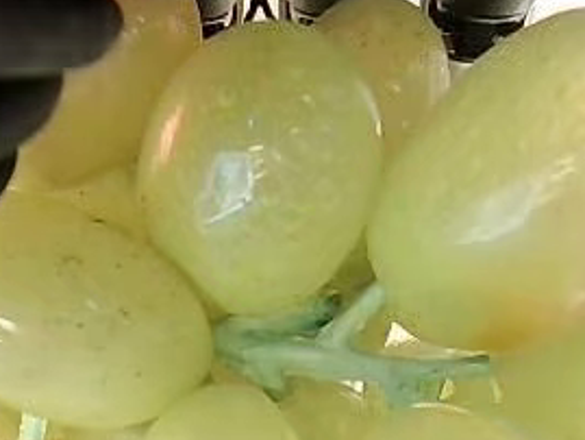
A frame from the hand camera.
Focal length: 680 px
How far away from the viewer does the surface at 331,164 sit?
1. 0.073 m
2. 0.048 m
Answer: 1
What is the distance between the camera and the surface at 564,75?
1. 0.069 m
2. 0.032 m
Answer: 1
What's the depth of the surface at 581,303 in this frame?
1. 0.073 m
2. 0.118 m
Answer: 1
